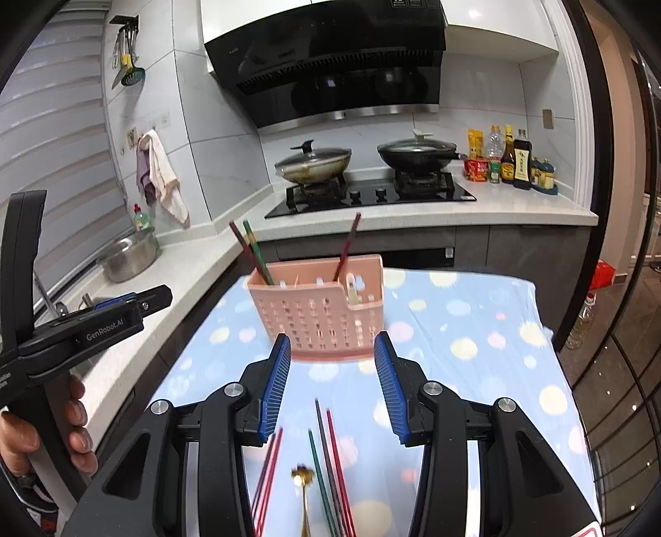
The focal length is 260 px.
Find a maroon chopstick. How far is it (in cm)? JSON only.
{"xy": [347, 243], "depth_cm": 34.9}
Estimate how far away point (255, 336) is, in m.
0.460
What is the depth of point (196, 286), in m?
0.568
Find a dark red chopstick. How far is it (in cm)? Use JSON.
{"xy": [331, 431], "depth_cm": 28.6}
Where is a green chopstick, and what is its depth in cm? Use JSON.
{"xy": [320, 476], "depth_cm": 23.3}
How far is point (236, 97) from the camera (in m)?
0.914
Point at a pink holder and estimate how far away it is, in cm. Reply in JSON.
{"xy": [306, 306], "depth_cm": 33.5}
